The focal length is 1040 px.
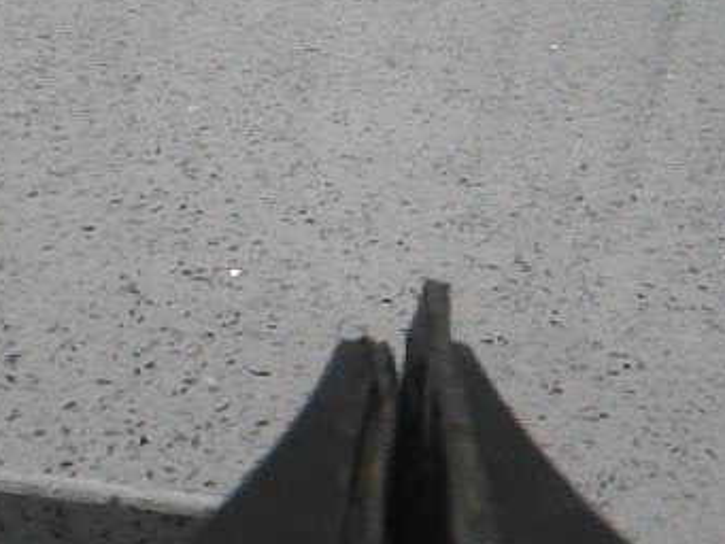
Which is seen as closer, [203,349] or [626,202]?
[203,349]

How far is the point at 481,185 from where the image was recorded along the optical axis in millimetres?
294

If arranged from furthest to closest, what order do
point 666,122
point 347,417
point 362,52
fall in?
point 362,52 > point 666,122 > point 347,417

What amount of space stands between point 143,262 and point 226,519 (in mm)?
174

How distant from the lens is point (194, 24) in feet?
1.217

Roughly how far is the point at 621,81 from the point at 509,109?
0.180 ft

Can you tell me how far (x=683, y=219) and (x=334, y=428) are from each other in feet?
0.699

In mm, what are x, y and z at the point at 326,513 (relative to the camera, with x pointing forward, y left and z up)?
(82, 3, -18)

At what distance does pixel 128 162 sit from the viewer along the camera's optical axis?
0.286 meters

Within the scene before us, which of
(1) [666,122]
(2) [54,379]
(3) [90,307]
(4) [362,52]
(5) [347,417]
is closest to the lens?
(5) [347,417]

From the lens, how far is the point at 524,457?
94mm

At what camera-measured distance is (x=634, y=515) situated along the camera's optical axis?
19.7 cm

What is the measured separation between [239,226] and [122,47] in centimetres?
11.5

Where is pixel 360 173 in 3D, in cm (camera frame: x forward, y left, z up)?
(29.5, 0.1, 2.8)

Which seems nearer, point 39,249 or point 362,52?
point 39,249

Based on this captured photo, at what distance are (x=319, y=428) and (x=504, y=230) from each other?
0.600ft

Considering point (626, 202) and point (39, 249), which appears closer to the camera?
point (39, 249)

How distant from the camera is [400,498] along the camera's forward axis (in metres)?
0.116

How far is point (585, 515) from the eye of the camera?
8.4 centimetres

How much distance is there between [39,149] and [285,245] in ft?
0.257

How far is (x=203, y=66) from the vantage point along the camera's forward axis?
1.125 feet

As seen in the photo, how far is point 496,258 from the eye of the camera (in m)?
0.264

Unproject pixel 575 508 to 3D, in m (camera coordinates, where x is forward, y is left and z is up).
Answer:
(0.085, -0.017, -0.019)
